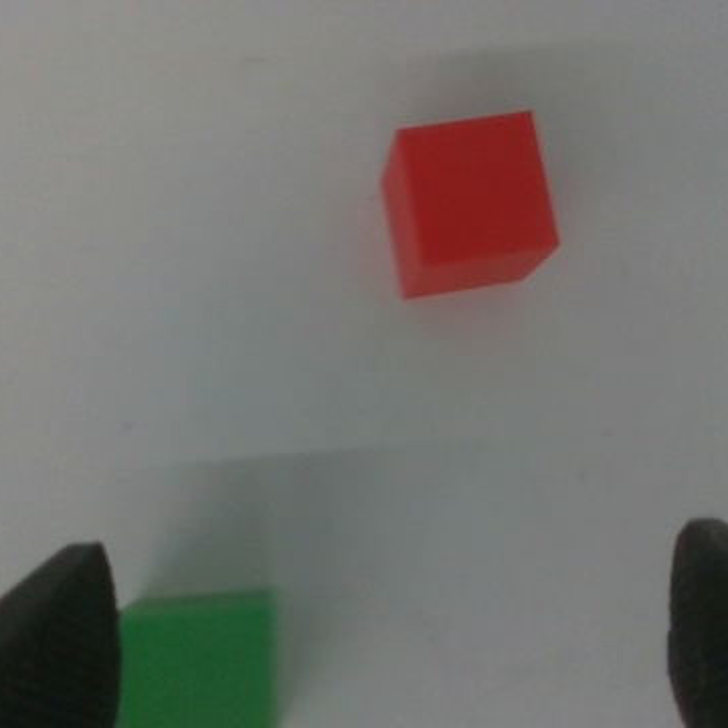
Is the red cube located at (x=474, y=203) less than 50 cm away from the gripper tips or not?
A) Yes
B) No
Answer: A
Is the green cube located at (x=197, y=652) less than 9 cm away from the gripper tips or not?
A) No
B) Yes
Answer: A
